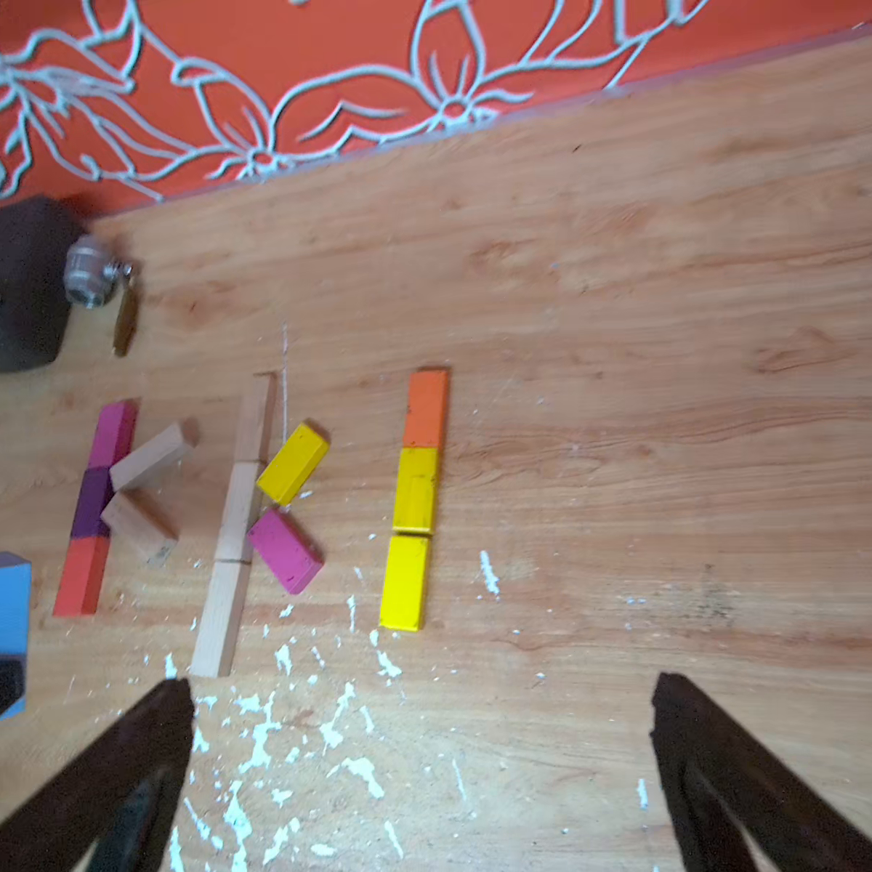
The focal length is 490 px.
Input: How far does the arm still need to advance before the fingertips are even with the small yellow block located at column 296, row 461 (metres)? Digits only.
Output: 0.283
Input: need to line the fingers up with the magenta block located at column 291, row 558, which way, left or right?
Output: left
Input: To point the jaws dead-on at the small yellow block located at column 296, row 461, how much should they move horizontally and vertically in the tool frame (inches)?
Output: left 4.3; down 4.6
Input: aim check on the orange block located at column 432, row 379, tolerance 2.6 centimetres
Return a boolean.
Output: False
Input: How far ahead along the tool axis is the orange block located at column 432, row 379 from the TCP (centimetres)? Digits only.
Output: 30.7
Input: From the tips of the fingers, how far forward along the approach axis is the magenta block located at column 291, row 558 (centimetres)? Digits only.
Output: 22.6
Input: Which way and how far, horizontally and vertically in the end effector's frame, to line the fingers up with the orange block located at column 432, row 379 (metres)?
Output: right 0.003; down 0.058
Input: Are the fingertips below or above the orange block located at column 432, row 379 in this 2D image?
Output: Below
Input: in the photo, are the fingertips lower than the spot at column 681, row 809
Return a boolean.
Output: False
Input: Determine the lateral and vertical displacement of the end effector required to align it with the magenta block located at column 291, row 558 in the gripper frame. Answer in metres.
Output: left 0.104; down 0.162
